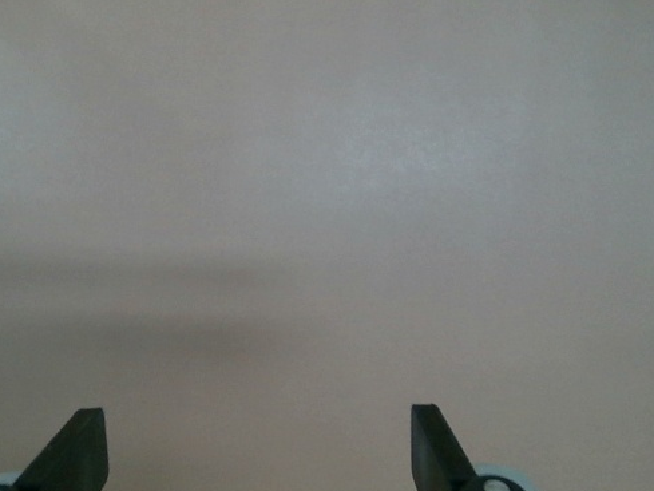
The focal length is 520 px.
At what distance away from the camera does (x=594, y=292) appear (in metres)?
0.63

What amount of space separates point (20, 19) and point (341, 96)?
1.278 feet

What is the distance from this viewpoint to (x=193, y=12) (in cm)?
58.1

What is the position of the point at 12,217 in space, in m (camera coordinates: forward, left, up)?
(0.593, 0.376, 0.033)

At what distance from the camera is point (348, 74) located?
1.949 feet

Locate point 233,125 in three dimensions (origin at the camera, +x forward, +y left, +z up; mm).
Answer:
(594, 110, 141)

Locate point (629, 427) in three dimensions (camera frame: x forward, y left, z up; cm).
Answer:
(64.3, -35.8, -21.6)

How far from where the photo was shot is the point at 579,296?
2.057ft

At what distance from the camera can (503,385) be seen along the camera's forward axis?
633 millimetres

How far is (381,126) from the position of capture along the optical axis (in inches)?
23.66

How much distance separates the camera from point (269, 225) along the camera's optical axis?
23.85 inches

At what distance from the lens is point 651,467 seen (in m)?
0.65

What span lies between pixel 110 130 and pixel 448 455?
0.58 m

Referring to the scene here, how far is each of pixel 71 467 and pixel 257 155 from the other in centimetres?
50.1

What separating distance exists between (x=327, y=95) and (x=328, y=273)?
207 millimetres

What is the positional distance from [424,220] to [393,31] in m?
0.22

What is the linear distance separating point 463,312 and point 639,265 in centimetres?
21.3

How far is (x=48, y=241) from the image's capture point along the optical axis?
59.7 centimetres
